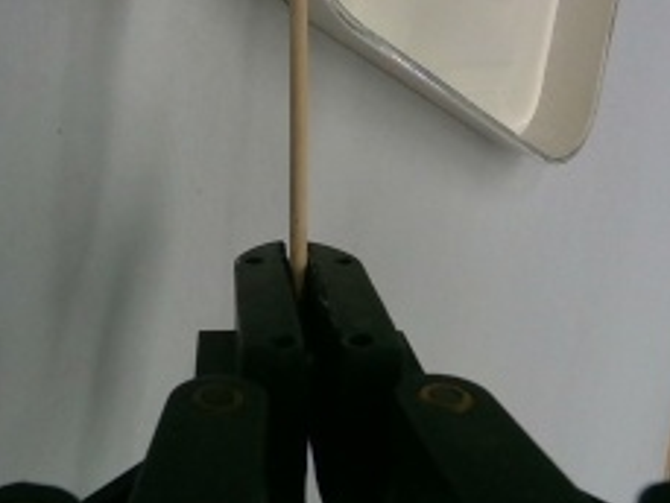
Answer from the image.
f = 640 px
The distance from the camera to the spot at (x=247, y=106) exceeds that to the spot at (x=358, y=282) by 49 millimeters.
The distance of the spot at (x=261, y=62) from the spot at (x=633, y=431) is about 297 millimeters.
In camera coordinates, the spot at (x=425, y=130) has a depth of 190 millimeters.
